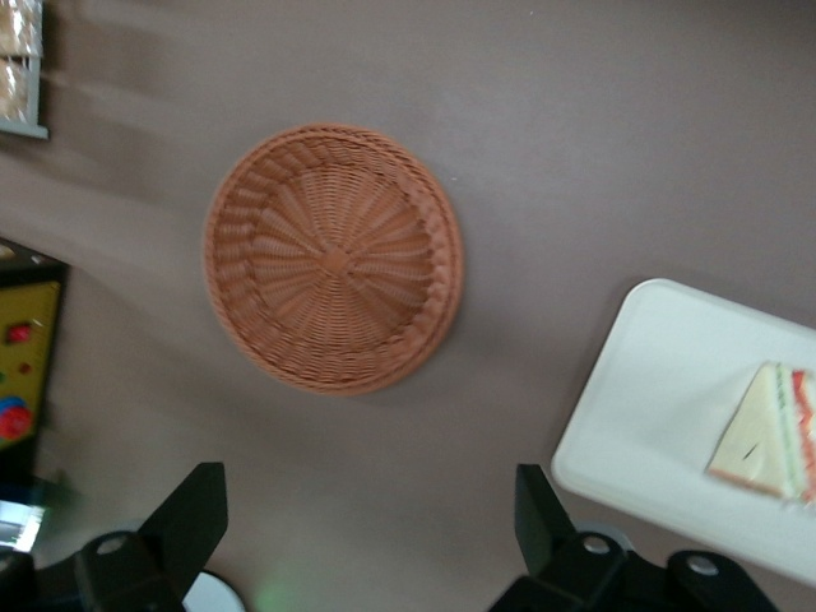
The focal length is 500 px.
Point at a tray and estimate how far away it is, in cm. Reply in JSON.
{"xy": [650, 408], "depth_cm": 56.1}
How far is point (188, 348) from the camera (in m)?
0.645
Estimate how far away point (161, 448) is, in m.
0.681
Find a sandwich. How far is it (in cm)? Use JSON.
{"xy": [768, 431], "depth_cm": 54.5}
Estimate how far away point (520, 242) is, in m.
0.552
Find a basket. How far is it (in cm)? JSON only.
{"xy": [330, 254], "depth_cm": 57.7}
